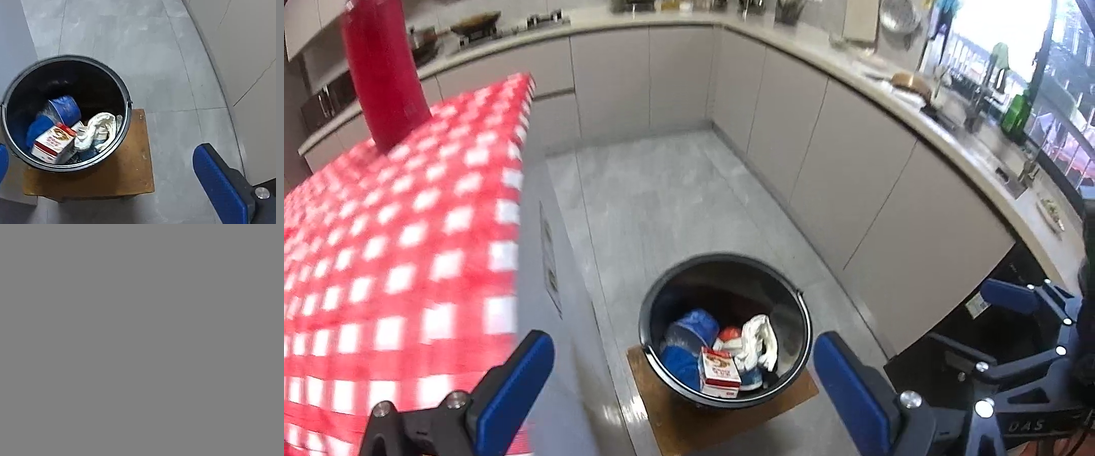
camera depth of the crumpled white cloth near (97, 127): 45.7 cm.
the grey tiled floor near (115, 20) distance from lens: 143.4 cm.
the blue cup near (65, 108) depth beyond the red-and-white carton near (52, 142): 8.4 cm.
